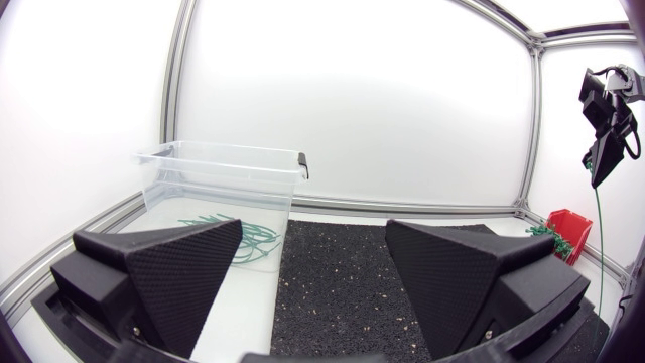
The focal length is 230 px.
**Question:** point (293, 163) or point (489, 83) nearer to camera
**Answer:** Point (293, 163)

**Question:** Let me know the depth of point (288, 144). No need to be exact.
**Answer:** Approx. 61 centimeters

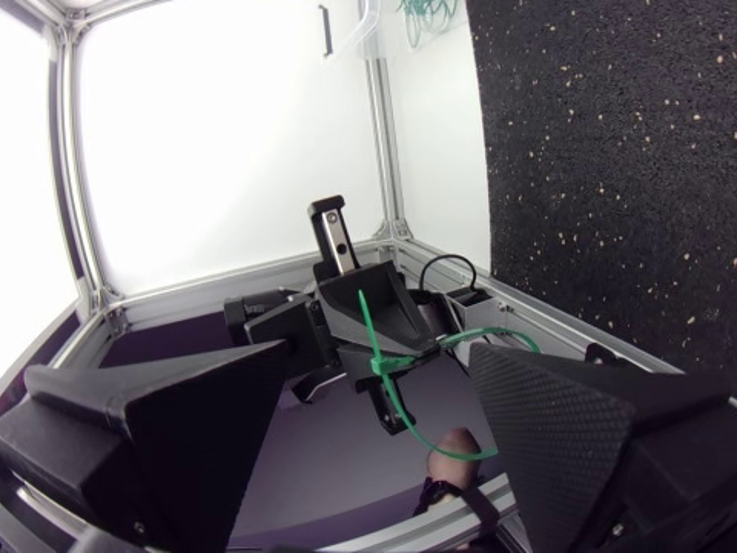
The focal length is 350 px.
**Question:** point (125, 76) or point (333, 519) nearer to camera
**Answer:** Point (125, 76)

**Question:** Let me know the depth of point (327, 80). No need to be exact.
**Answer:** Approx. 71 centimeters

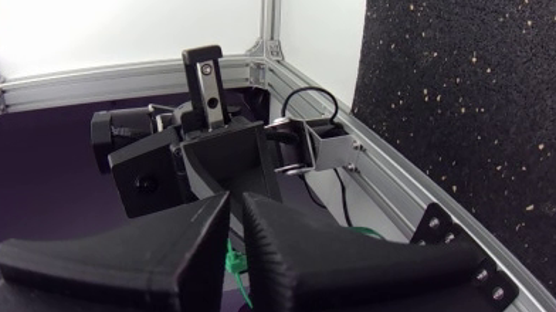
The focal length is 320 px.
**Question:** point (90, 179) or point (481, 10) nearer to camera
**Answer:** Point (481, 10)

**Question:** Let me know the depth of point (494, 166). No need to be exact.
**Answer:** Approx. 29 centimeters

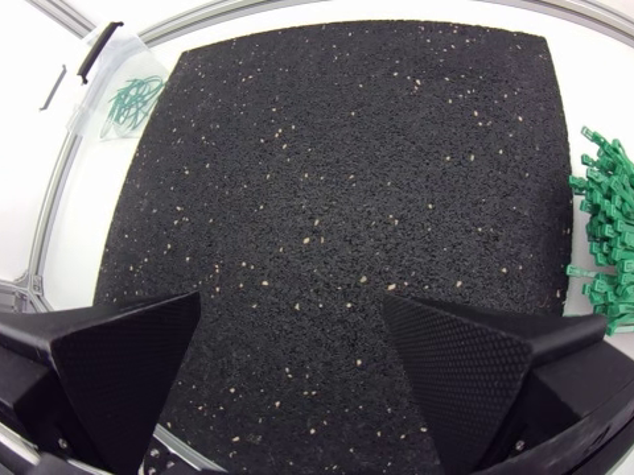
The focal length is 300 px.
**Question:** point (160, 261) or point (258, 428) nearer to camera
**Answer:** Point (258, 428)

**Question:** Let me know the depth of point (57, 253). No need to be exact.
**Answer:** Approx. 50 centimeters

